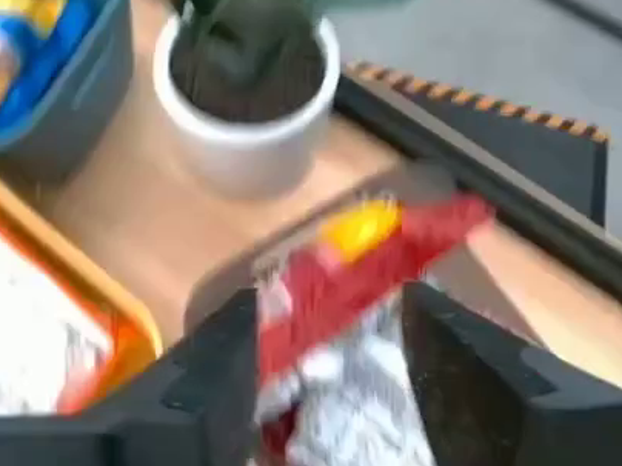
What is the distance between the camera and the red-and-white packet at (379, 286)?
0.175 m

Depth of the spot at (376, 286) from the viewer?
0.174 m

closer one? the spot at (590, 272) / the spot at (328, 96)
the spot at (328, 96)

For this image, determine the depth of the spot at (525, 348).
0.076 m

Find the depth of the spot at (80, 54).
0.238 m

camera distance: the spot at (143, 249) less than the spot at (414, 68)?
yes

